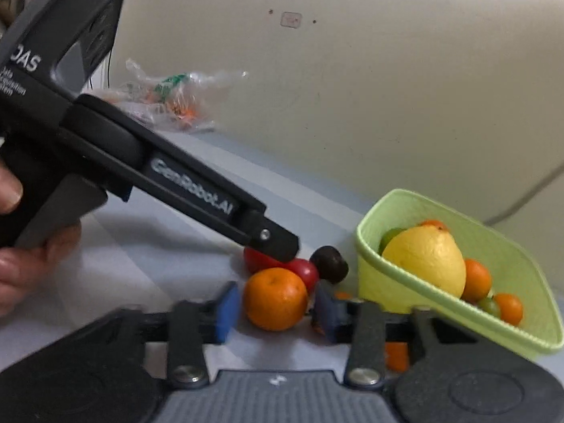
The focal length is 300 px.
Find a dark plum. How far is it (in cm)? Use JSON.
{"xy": [330, 263], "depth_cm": 20.9}
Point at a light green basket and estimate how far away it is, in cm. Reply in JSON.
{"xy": [403, 277], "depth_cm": 15.3}
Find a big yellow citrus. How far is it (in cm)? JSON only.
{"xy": [427, 265], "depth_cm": 17.3}
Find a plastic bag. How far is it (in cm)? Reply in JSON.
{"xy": [170, 96], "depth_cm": 47.6}
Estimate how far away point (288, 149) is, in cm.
46.1
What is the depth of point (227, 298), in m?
0.116
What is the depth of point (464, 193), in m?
0.339
